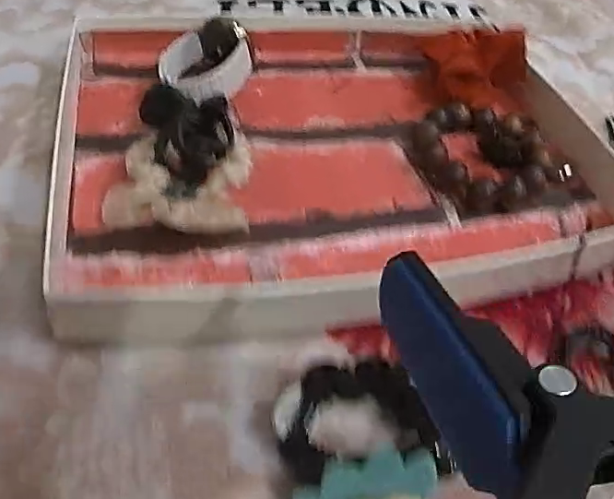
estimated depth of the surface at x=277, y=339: 25 centimeters
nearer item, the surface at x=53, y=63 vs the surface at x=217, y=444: The surface at x=217, y=444
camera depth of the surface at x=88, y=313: 20 centimeters
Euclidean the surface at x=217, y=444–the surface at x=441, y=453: 9 centimeters
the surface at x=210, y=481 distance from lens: 20 centimeters
